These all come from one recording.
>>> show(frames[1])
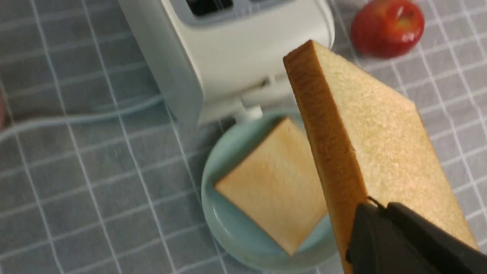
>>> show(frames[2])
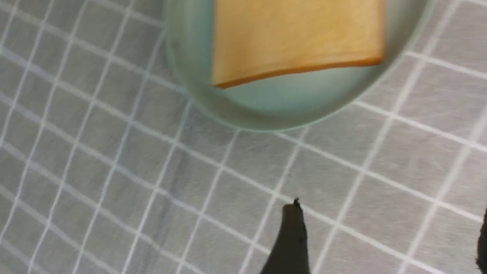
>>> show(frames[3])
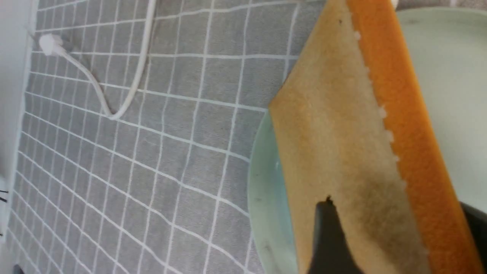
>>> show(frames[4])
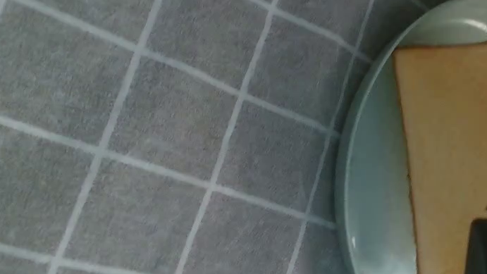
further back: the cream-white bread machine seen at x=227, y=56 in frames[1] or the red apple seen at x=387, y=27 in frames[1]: the red apple
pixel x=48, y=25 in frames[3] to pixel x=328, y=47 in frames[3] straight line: 65.2 cm
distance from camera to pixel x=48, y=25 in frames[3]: 61.6 cm
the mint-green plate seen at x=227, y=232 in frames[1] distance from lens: 37.7 cm
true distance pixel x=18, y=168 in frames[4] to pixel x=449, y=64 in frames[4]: 18.2 cm
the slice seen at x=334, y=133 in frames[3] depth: 12.2 cm
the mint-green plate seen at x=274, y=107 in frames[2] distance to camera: 26.6 cm
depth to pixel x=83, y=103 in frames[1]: 35.1 cm
